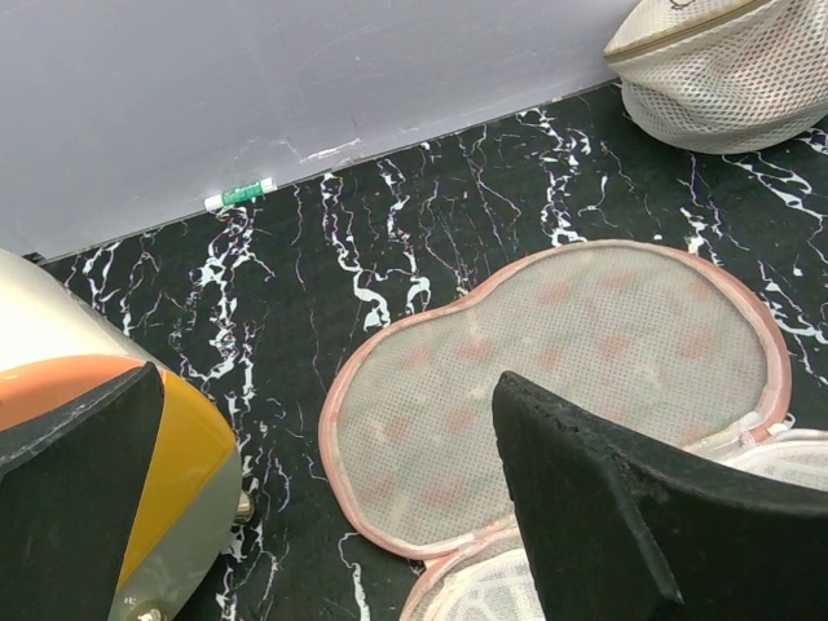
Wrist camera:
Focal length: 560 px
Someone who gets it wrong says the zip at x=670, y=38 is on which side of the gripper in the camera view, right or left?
Left
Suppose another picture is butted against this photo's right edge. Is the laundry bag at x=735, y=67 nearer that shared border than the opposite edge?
Yes
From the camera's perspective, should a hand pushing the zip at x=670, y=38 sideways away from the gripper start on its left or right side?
Left
